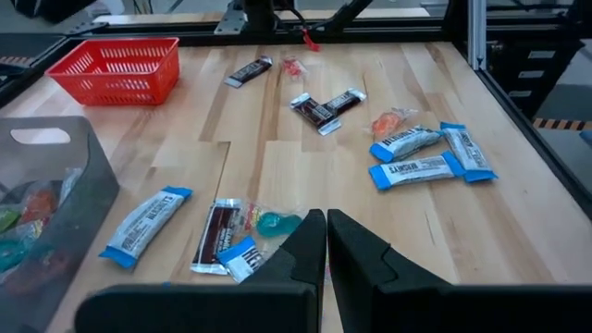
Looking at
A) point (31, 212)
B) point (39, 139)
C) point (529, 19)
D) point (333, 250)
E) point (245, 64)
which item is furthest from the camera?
point (529, 19)

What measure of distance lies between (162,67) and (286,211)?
0.931 ft

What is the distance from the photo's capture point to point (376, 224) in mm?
282

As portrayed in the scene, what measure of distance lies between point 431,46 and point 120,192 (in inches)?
21.40

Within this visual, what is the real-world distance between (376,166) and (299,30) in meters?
0.352

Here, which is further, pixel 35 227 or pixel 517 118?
pixel 517 118

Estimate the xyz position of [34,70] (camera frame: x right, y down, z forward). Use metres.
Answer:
(-0.436, -0.163, 0.490)

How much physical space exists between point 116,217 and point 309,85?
1.019 ft

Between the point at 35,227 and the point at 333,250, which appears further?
the point at 35,227

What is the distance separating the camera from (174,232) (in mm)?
284

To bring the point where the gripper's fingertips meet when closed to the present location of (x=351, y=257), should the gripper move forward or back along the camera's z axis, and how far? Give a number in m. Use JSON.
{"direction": "back", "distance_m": 0.038}

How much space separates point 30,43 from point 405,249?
3.712 metres

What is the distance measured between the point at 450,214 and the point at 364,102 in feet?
0.659

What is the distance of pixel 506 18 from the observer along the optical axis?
57.0 cm

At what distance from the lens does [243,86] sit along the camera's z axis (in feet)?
1.521

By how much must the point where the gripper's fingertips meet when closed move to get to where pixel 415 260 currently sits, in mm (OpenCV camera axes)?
(90, 59, 147)

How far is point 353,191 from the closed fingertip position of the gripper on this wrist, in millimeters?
207

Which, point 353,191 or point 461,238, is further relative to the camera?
point 353,191

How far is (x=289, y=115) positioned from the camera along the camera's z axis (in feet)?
1.339

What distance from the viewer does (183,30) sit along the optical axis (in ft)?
1.964

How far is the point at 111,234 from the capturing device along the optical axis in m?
0.284

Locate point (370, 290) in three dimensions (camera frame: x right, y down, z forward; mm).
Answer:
(14, 24, 60)

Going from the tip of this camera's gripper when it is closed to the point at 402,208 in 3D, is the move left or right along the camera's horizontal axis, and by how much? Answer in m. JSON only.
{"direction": "right", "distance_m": 0.092}

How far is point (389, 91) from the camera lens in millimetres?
441

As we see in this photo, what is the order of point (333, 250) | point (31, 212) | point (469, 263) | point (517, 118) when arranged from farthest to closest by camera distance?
point (517, 118) → point (31, 212) → point (469, 263) → point (333, 250)

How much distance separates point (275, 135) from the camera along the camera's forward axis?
0.379 metres

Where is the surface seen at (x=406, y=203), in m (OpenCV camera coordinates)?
(0.107, 0.034, 0.298)
